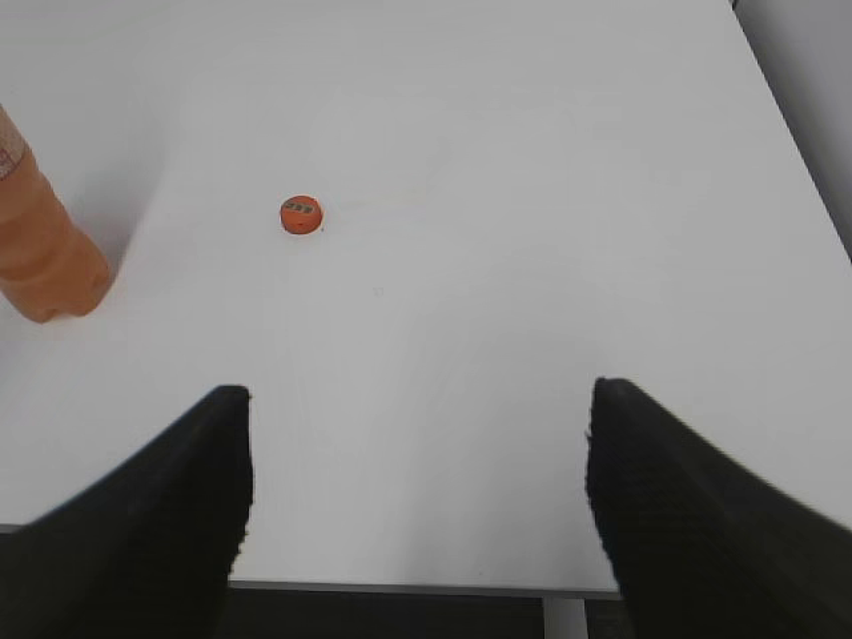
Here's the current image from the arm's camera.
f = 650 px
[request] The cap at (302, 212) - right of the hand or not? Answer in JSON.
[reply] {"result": false}
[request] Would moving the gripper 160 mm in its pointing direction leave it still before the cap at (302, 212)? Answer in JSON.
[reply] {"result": true}
